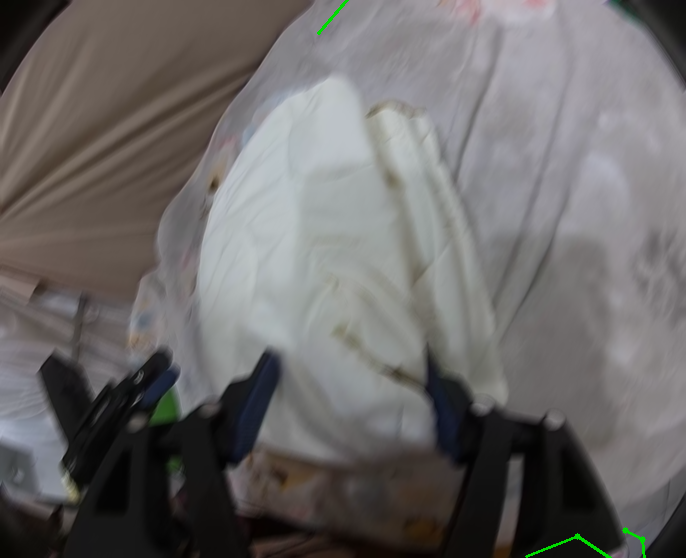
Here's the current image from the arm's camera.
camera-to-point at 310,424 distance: 12 centimeters
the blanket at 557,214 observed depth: 12 centimeters
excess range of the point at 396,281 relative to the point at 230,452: 5 centimeters
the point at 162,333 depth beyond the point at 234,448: 76 centimeters
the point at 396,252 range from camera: 12 centimeters
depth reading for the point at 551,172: 13 centimeters
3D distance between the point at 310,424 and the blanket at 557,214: 19 centimeters
